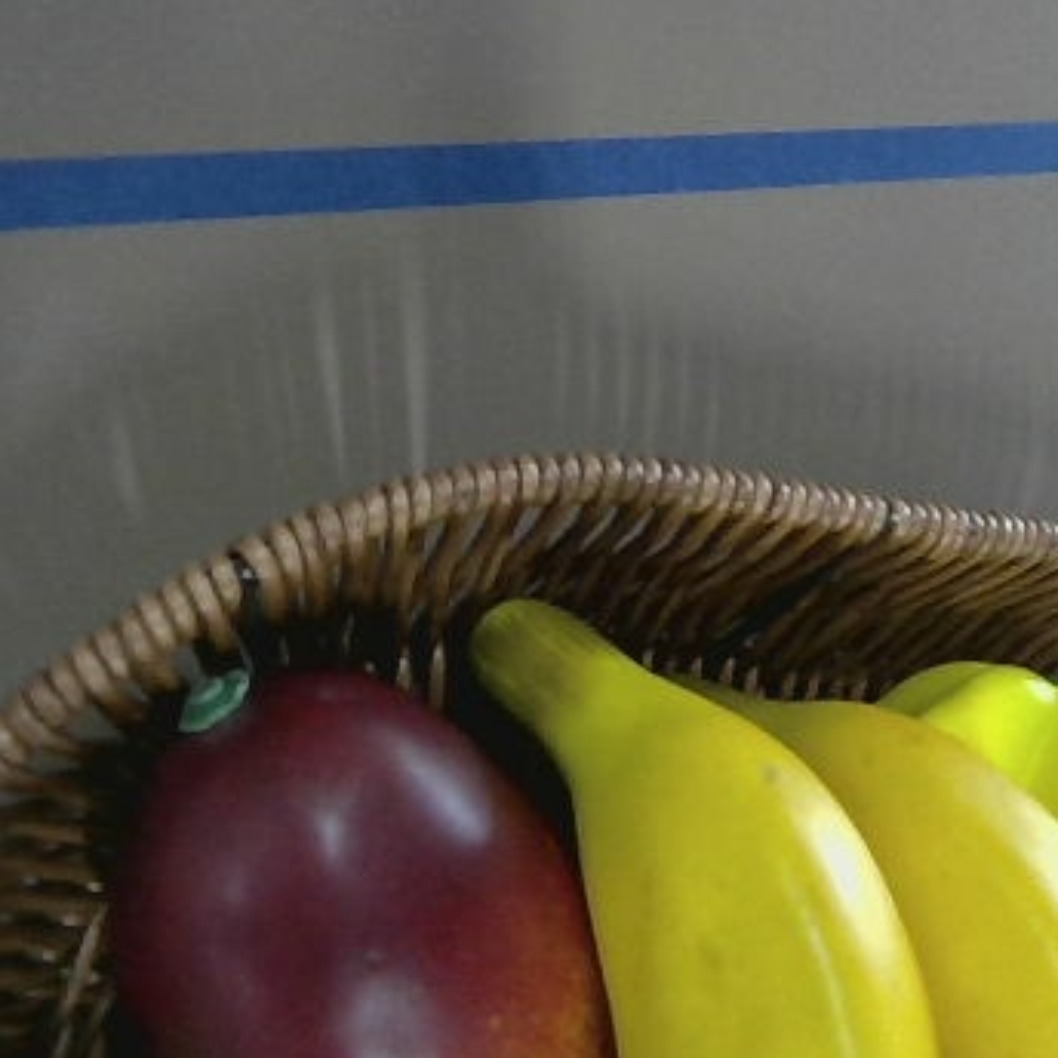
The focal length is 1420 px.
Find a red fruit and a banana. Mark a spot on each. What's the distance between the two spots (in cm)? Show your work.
Red fruit: pixel (352, 939), depth ~ 17.1 cm
Banana: pixel (770, 1010), depth ~ 16.5 cm
Gap across the image ~ 5.0 cm
Depth gap = 17.1 - 16.5 = 0.6 cm
Total distance = sqrt(gap across the image**2 + depth gap**2) = sqrt(5.0**2 + 0.6**2) = 5.0 cm
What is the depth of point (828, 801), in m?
0.181
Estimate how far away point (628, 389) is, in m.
0.247
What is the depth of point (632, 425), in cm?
24.8
